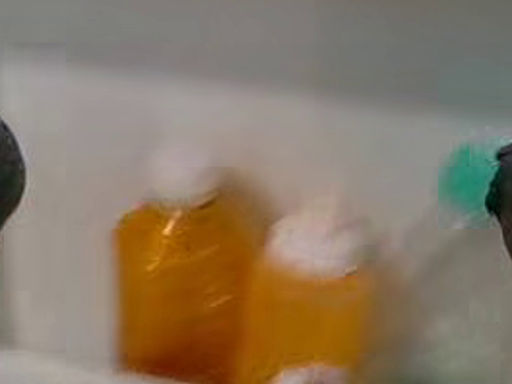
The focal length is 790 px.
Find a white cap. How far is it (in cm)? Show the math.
Location: (183, 173)
Edge pixels: (148, 174), (222, 174)
Apparent span = 222 - 148 = 74 px
Real span ~ 3.2 cm
Distance = focal length * real span / apparent span = 790 * 3.2 / 74 = 34.2 cm
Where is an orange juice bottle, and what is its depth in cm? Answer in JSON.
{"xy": [187, 247], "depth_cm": 32.7}
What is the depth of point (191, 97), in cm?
33.3
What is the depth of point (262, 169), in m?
0.337
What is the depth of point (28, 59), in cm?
34.8
